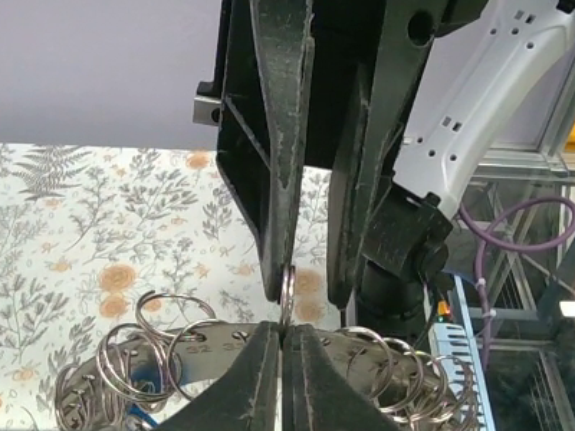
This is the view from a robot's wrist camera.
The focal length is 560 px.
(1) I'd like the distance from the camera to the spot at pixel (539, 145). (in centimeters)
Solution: 80.5
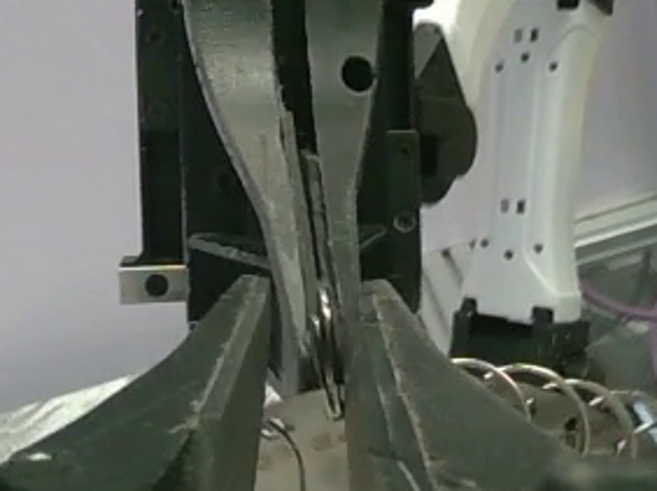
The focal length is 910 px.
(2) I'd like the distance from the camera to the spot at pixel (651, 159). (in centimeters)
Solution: 87.9
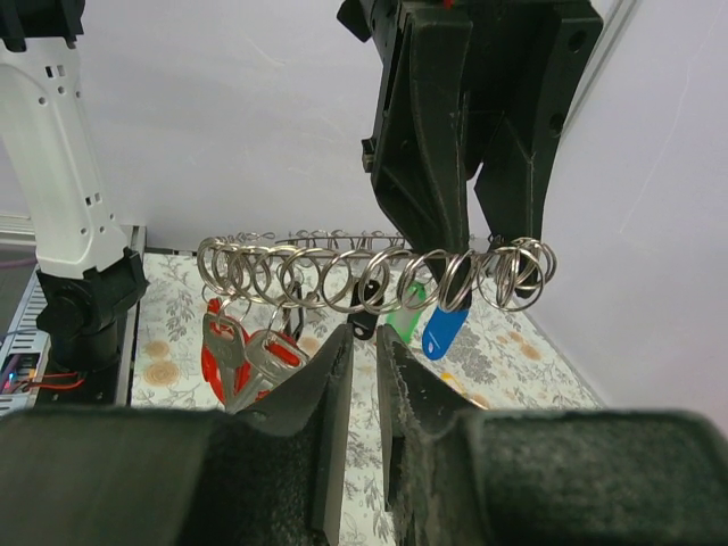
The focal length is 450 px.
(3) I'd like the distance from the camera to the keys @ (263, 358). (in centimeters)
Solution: 16.9
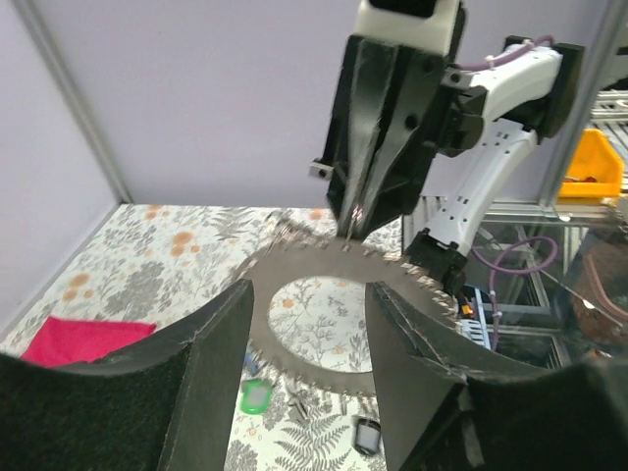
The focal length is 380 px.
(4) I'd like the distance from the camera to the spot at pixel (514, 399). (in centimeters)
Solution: 4.6
